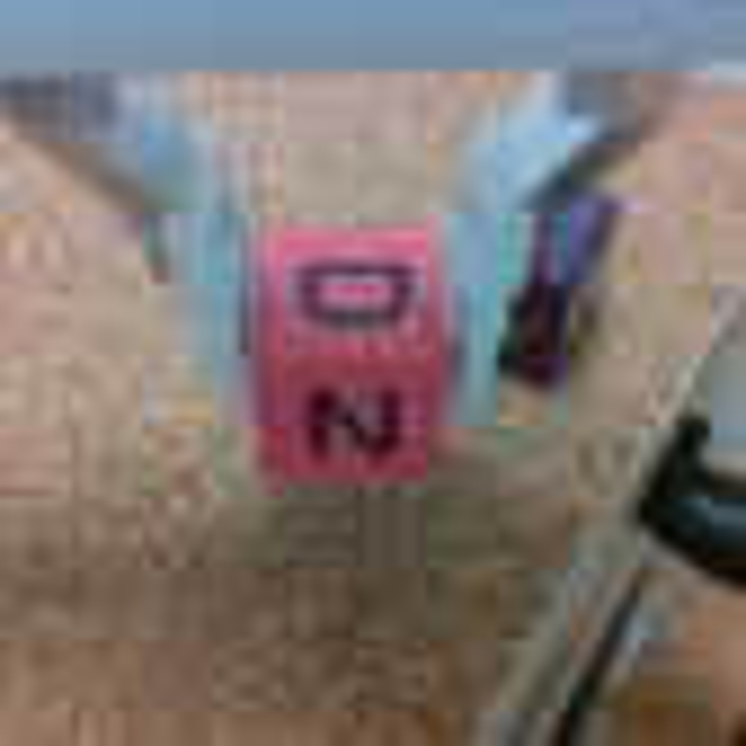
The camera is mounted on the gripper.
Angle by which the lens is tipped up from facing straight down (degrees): 41°
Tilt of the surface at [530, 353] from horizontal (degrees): 89°
